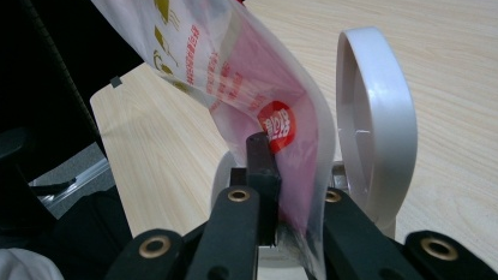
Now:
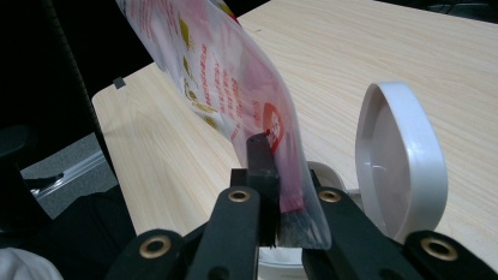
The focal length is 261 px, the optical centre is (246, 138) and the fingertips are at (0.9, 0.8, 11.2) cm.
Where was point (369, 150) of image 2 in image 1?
[351, 117]
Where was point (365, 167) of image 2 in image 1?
[348, 135]
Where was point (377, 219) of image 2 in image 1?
[360, 187]
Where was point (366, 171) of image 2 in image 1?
[350, 139]
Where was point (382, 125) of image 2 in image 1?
[359, 85]
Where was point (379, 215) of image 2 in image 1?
[363, 182]
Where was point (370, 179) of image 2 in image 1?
[354, 148]
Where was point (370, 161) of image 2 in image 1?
[353, 128]
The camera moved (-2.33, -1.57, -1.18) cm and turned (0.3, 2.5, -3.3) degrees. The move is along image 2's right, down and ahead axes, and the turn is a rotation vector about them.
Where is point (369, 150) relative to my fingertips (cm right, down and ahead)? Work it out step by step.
In image 1: (351, 117)
Lens distortion: small
With the camera's turn undone = (351, 117) rotated by (-0.3, -2.5, 3.3) degrees = (339, 124)
Parallax in x = 339 - 369 = -30 px
Pixels from centre = 339 - 246 = 93 px
Depth = (focal length * move right - pixels from centre * move ahead) / parallax = (261 * (-2.33) - 93 * (-1.18)) / (-30) = (-608.13 - (-109.74)) / (-30) = -498.39 / (-30) = 16.6 cm
Right of the camera = (x - centre x) * depth / focal length = (369 - 246) * 16.6 / 261 = 7.8 cm
Down from the camera = (y - centre y) * depth / focal length = (150 - 138) * 16.6 / 261 = 0.8 cm
Offset = (right, down, depth) - fingertips = (7.8, 0.8, 16.6) - (0.9, 0.8, 11.2) = (6.9, 0.0, 5.4) cm
Would closing now pinch that exact spot? no
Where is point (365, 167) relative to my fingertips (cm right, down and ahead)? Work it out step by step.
In image 1: (348, 135)
Lens distortion: small
With the camera's turn undone = (348, 135) rotated by (-0.3, -2.5, 3.3) degrees = (335, 142)
Parallax in x = 335 - 365 = -30 px
Pixels from centre = 335 - 246 = 89 px
Depth = (focal length * move right - pixels from centre * move ahead) / parallax = (261 * (-2.33) - 89 * (-1.18)) / (-30) = (-608.13 - (-105.02)) / (-30) = -503.11 / (-30) = 16.8 cm
Right of the camera = (x - centre x) * depth / focal length = (365 - 246) * 16.8 / 261 = 7.7 cm
Down from the camera = (y - centre y) * depth / focal length = (167 - 138) * 16.8 / 261 = 1.9 cm
Offset = (right, down, depth) - fingertips = (7.7, 1.9, 16.8) - (0.9, 0.8, 11.2) = (6.8, 1.1, 5.6) cm
Would closing now pinch that exact spot? no
